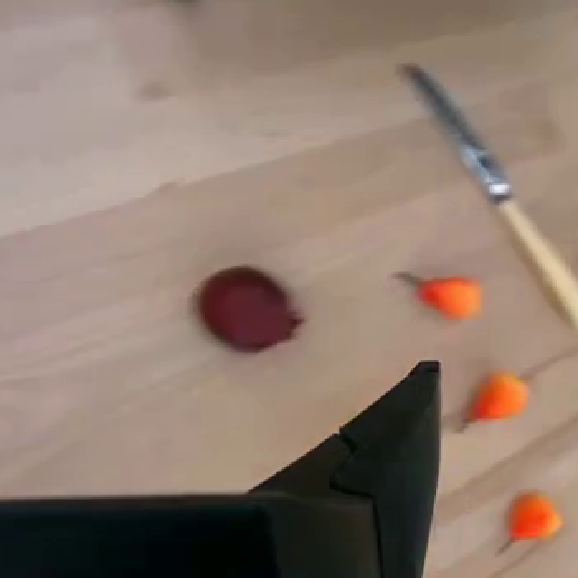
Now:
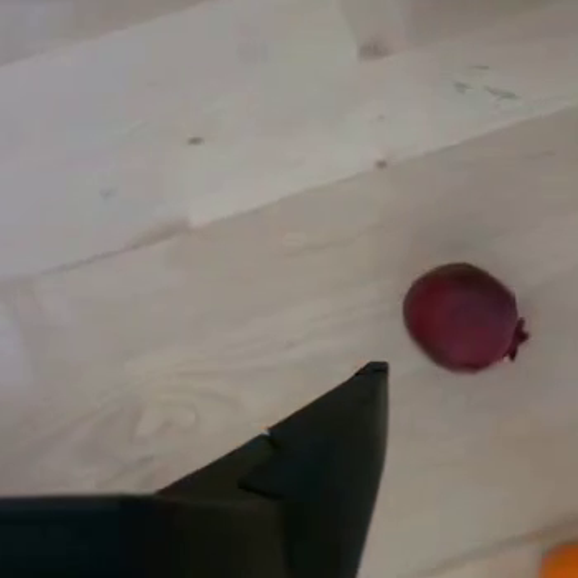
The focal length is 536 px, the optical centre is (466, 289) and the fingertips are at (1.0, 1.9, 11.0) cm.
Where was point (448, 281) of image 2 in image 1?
[232, 281]
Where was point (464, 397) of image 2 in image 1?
[257, 377]
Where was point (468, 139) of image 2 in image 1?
[241, 168]
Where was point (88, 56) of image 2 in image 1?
out of view
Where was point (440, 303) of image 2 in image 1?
[228, 299]
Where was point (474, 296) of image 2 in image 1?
[256, 292]
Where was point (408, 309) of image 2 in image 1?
[202, 306]
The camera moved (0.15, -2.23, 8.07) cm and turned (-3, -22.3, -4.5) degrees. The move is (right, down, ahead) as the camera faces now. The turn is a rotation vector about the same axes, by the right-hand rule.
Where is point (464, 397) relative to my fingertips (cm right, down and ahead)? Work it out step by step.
Same point in image 1: (257, 377)
Lens distortion: small
With the camera's turn undone = (257, 377) rotated by (3, 22.3, 4.5) degrees = (471, 335)
Shift in y = 335 - 397 = -62 px
Pixels from centre = 335 - 289 = 46 px
Depth = (focal length · move down - pixels from centre · move ahead) / shift = (536 · (-2.23) - 46 · 8.07) / (-62) = (-1195.28 - 371.22) / (-62) = -1566.5 / (-62) = 25.3 cm
Right of the camera = (x - centre x) · depth / focal length = (464 - 466) · 25.3 / 536 = -0.1 cm
Down from the camera = (y - centre y) · depth / focal length = (397 - 289) · 25.3 / 536 = 5.1 cm
Offset = (right, down, depth) - fingertips = (-0.1, 5.1, 25.3) - (1.0, 1.9, 11.0) = (-1.1, 3.2, 14.3) cm
Between the fingers? no
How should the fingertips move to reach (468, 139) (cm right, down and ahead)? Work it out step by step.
Same point in image 1: (241, 168)
Lens distortion: small
With the camera's turn undone = (241, 168) rotated by (3, 22.3, 4.5) degrees = (470, 140)
Shift in x = 470 - 468 = 2 px, too small to triangulate
Depth by eye ≈ 24.6 cm
Right of the camera = (x - centre x) · depth / focal length = (468 - 466) · 24.6 / 536 = 0.1 cm
Down from the camera = (y - centre y) · depth / focal length = (139 - 289) · 24.6 / 536 = -6.9 cm
Offset = (right, down, depth) - fingertips = (0.1, -6.9, 24.6) - (1.0, 1.9, 11.0) = (-0.9, -8.8, 13.6) cm
Between the fingers? no
